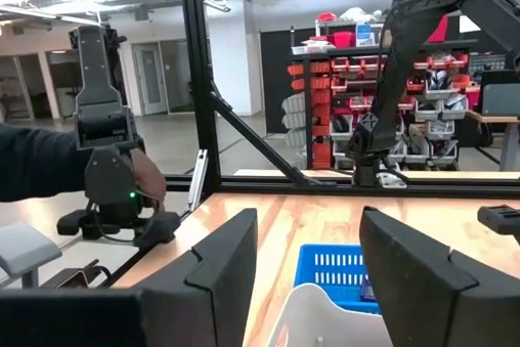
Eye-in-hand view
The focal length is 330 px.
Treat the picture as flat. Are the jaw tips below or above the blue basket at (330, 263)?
Above.
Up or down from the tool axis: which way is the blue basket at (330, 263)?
Down.
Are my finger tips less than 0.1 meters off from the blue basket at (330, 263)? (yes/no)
No.
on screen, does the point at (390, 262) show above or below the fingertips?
Below.
